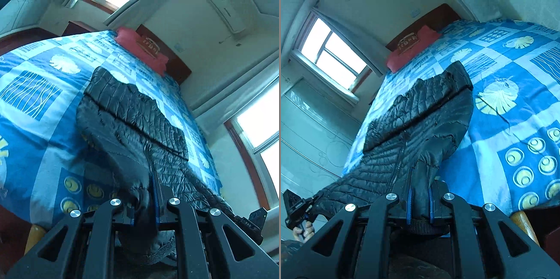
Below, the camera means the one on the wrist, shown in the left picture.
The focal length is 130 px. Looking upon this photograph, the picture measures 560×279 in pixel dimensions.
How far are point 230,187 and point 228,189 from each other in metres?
0.021

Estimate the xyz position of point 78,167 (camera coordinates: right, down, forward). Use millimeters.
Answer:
(-134, 60, 259)

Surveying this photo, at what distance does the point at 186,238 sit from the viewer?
46 millimetres

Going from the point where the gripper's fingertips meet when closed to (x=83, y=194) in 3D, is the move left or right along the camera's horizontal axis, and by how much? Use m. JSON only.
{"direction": "left", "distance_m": 0.122}

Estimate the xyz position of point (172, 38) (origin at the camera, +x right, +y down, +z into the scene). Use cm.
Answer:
(47.7, -154.8, 151.5)

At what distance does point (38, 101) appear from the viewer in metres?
0.259

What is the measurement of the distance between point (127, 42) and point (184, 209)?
1678 millimetres

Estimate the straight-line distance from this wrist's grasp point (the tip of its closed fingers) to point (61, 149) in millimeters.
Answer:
218

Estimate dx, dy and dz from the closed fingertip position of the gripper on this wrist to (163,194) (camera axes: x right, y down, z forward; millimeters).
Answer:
(12, 1, -39)

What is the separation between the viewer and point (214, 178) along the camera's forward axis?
85.3 cm

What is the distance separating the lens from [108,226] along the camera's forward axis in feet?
0.184

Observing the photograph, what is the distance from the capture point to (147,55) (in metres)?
1.380

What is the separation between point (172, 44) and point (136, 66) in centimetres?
109.1

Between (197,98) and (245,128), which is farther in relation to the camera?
(197,98)

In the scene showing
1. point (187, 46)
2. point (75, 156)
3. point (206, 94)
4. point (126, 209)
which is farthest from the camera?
point (187, 46)

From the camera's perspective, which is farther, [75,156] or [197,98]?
[197,98]

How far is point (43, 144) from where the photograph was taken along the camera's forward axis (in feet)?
0.744

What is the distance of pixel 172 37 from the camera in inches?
59.05

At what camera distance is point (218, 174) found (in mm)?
934

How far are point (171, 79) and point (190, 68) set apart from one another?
49.2 centimetres

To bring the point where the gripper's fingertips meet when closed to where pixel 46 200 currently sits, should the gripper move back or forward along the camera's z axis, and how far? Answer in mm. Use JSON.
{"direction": "forward", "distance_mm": 44}

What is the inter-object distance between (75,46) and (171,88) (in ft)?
3.961

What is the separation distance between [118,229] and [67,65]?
564 mm

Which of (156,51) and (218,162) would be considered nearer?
(218,162)

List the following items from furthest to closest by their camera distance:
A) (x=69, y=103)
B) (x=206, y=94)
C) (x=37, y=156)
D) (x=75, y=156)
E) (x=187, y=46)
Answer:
(x=187, y=46)
(x=206, y=94)
(x=69, y=103)
(x=75, y=156)
(x=37, y=156)

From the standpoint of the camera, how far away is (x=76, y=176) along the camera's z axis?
245mm

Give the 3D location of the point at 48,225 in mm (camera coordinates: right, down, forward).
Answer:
(-158, 143, 146)
